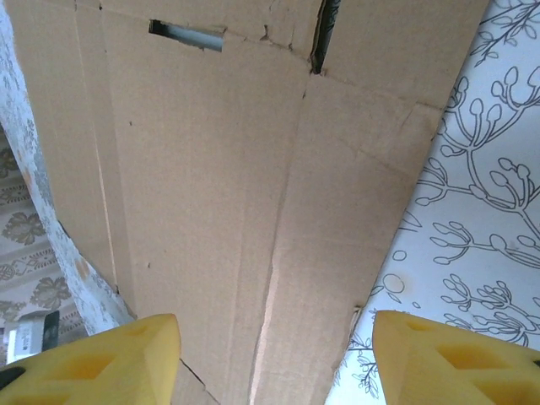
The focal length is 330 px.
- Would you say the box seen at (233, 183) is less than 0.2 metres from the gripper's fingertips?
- Yes
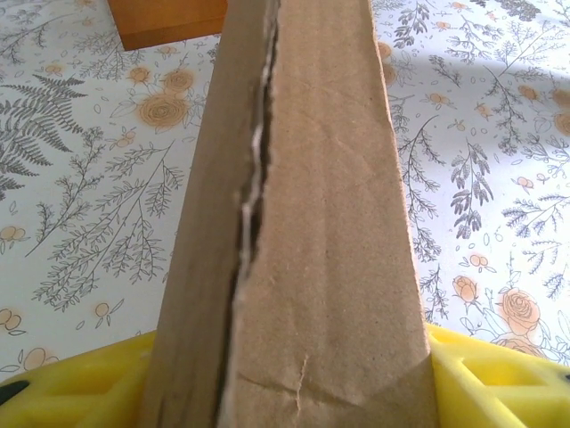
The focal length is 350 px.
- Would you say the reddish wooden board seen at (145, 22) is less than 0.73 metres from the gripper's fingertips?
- Yes
